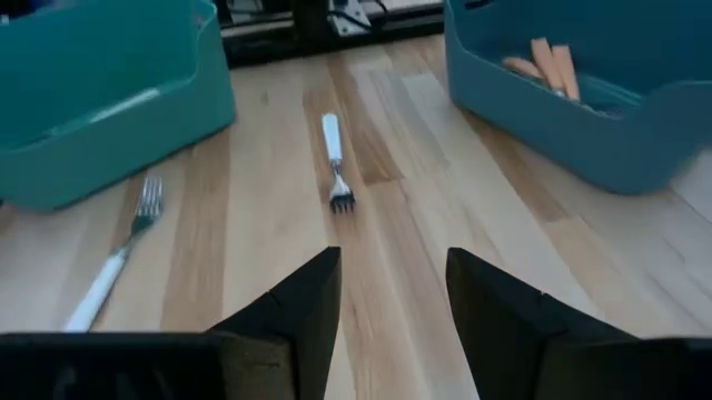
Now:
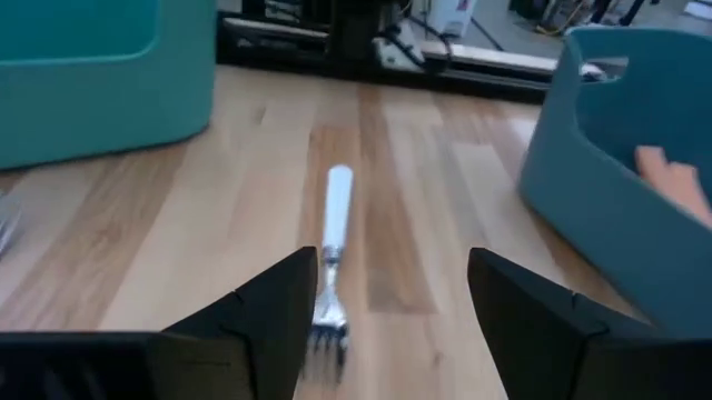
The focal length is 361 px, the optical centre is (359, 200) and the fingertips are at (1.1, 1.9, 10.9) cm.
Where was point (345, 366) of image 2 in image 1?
[357, 211]
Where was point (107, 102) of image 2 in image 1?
[180, 114]
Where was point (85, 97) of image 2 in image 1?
[168, 114]
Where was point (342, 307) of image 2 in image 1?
[348, 186]
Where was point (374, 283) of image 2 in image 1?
[365, 173]
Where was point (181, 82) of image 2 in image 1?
[217, 89]
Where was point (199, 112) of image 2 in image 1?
[230, 106]
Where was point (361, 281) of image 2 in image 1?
[357, 173]
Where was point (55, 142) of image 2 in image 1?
[157, 147]
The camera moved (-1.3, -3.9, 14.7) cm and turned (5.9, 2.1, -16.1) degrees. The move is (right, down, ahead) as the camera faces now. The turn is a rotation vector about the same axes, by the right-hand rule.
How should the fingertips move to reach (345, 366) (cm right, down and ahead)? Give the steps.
In image 1: (357, 211)
Lens distortion: small
With the camera's turn undone = (357, 211) rotated by (-5.9, -2.1, 16.1) degrees = (336, 245)
Parallax in y = 245 - 366 = -121 px
Pixels from centre = 245 - 200 = 45 px
Depth = (focal length * move down - pixels from centre * move ahead) / parallax = (361 * (-3.9) - 45 * 14.7) / (-121) = (-1407.9 - 661.5) / (-121) = -2069.4 / (-121) = 17.1 cm
Right of the camera = (x - centre x) * depth / focal length = (345 - 359) * 17.1 / 361 = -0.7 cm
Down from the camera = (y - centre y) * depth / focal length = (366 - 200) * 17.1 / 361 = 7.9 cm
Offset = (right, down, depth) - fingertips = (-0.7, 7.9, 17.1) - (1.1, 1.9, 10.9) = (-1.8, 6.0, 6.2) cm
Between the fingers? no
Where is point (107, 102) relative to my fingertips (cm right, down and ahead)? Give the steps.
In image 1: (180, 114)
Lens distortion: small
With the camera's turn undone = (180, 114) rotated by (-5.9, -2.1, 16.1) degrees = (194, 104)
Parallax in x = 194 - 107 = 87 px
Pixels from centre = 194 - 359 = -165 px
Depth = (focal length * move right - pixels from centre * move ahead) / parallax = (361 * (-1.3) - (-165) * 14.7) / 87 = (-469.3 - (-2425.5)) / 87 = 1956.2 / 87 = 22.5 cm
Right of the camera: about -15.9 cm
Down from the camera: about -6.2 cm
Offset = (right, down, depth) - fingertips = (-15.9, -6.2, 22.5) - (1.1, 1.9, 10.9) = (-17.0, -8.1, 11.6) cm
Between the fingers? no
